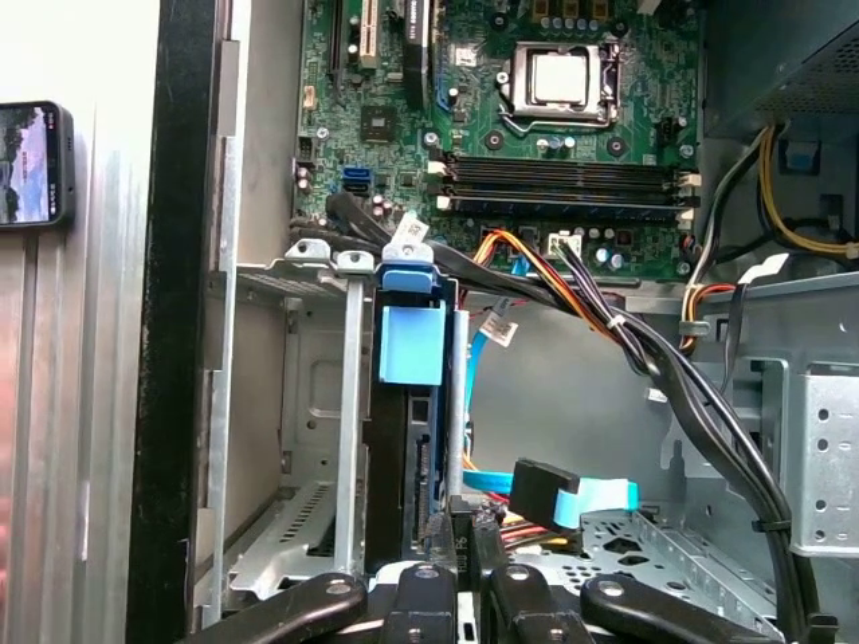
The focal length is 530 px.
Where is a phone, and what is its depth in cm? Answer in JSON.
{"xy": [34, 161], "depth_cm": 32.5}
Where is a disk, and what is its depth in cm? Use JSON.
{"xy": [410, 340], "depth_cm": 18.0}
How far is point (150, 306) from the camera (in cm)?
16.2
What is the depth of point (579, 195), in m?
0.310
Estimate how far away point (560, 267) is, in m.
0.322
